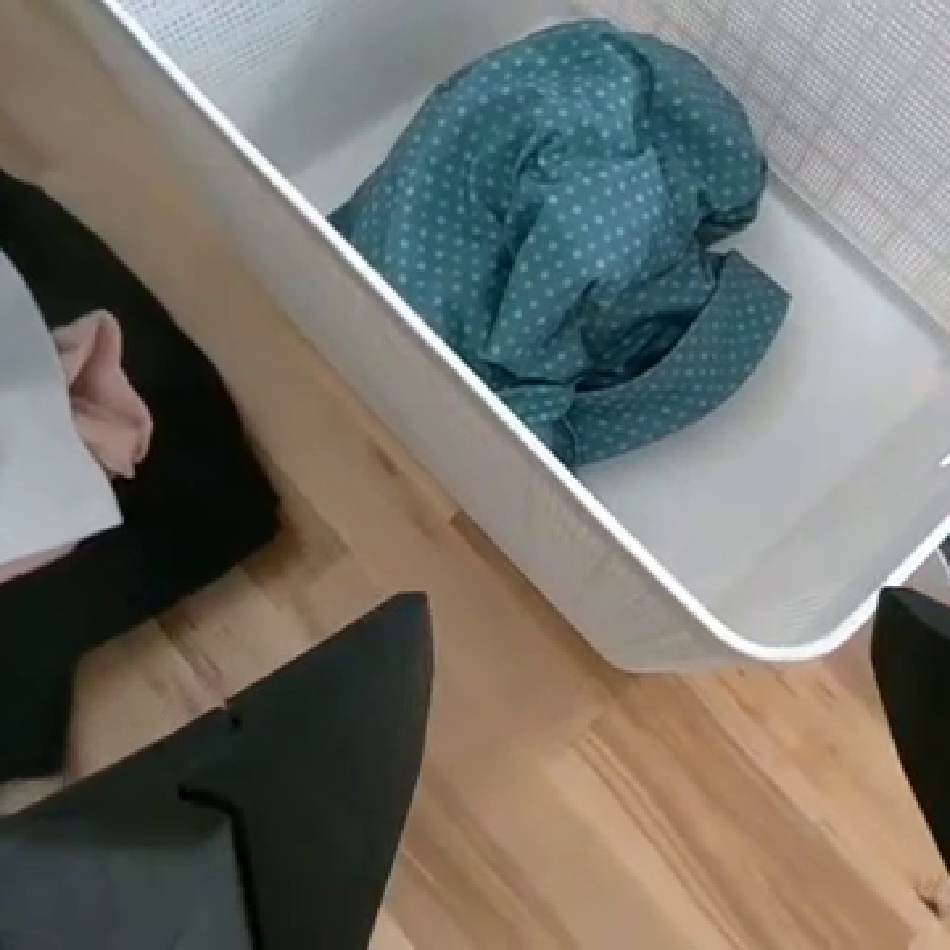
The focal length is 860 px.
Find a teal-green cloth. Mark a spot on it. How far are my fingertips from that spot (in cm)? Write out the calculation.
Where the fingertips would meet: at (670, 619), depth ~ 10.9 cm
Teal-green cloth: at (555, 193), depth ~ 34.0 cm
Ahead = object depth - fingertip depth = 34.0 - 10.9 = 23.1 cm
Right of the fingertips ~ -2.3 cm
Down from the fingertips ~ -12.9 cm
Distance = sqrt(ahead**2 + right**2 + down**2) = sqrt(23.1**2 + (-2.3)**2 + (-12.9)**2) = 26.6 cm
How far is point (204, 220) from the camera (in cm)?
47.0
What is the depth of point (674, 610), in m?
0.215
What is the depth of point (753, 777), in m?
0.402
